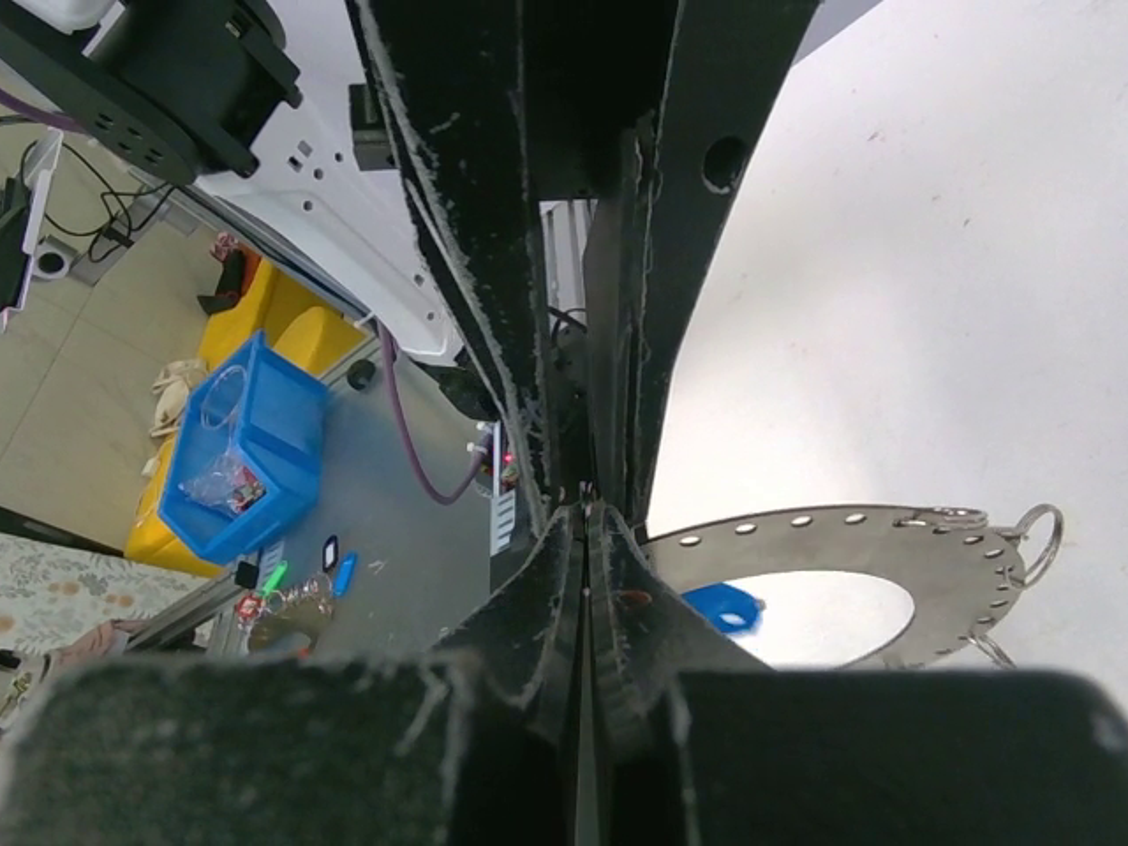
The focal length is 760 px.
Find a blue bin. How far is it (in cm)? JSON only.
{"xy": [254, 409], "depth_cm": 86.2}
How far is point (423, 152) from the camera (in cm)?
11.0
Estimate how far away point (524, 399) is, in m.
0.142
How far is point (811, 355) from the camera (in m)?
0.516
